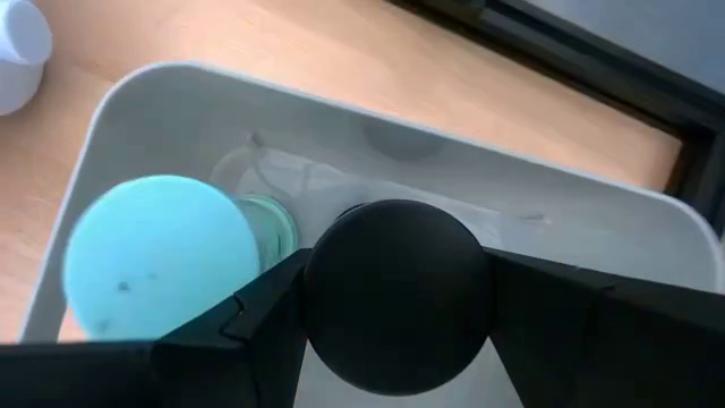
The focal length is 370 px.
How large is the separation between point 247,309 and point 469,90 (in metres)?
0.170

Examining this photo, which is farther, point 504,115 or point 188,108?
point 504,115

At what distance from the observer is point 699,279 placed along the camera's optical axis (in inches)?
4.66

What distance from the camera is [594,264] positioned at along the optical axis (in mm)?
162

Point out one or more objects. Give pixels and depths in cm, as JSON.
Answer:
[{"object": "short black cylinder", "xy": [397, 297], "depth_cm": 8.6}, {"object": "teal round cap", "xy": [164, 255], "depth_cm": 8.2}]

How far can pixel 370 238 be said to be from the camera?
0.284 ft

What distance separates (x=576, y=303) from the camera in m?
0.063

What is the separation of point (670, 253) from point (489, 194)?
0.073m

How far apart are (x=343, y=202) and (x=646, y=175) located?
16.7cm

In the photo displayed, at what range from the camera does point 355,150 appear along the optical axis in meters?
0.166

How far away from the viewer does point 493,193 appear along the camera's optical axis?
17.9cm

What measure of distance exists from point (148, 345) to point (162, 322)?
5.2 centimetres

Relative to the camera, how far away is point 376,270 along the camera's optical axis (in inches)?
3.39

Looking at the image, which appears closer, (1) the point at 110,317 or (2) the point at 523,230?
(1) the point at 110,317

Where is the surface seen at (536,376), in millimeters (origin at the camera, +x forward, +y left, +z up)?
(74, -35, -35)

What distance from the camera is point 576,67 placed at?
18.4cm

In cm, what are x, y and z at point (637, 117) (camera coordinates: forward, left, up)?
(20.0, -15.1, 4.7)

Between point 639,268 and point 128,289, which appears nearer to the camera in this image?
point 128,289
